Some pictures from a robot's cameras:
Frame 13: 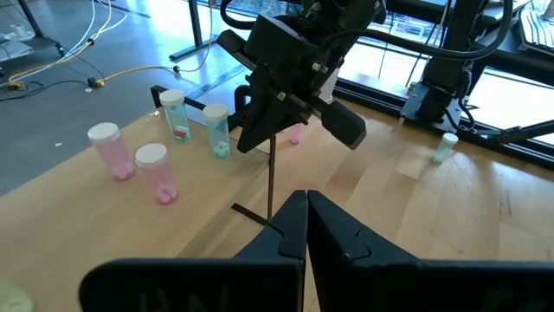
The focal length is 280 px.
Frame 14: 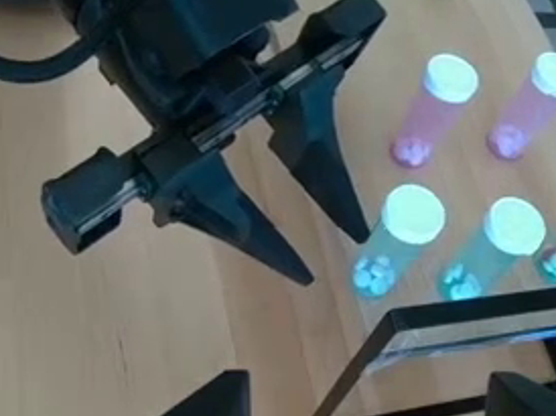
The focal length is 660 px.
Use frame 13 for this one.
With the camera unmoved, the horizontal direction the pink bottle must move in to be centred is right.
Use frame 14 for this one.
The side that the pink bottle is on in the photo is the right.
